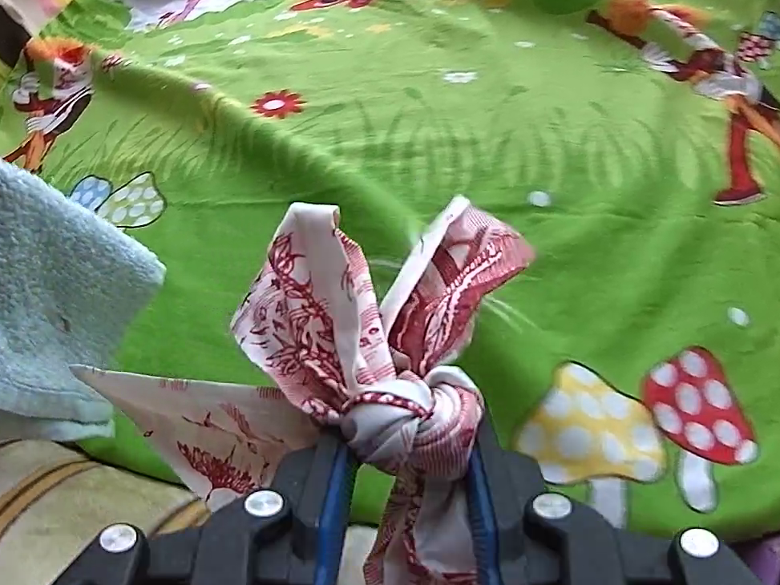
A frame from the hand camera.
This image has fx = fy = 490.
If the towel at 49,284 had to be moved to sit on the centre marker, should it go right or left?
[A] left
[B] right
[B]
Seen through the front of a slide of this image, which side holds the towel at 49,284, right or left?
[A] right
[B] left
[B]
